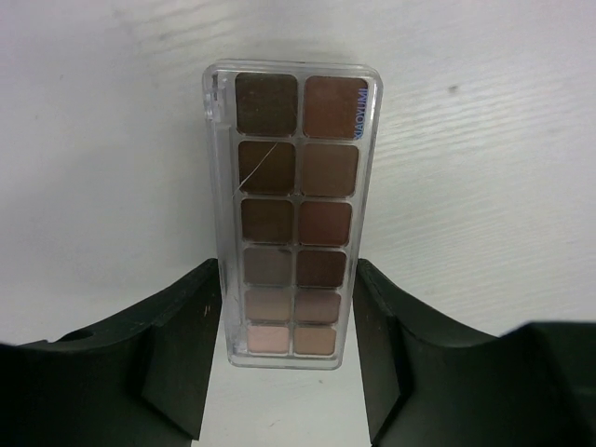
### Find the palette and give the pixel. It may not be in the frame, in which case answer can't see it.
x=290, y=186

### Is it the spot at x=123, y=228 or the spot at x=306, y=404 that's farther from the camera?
The spot at x=306, y=404.

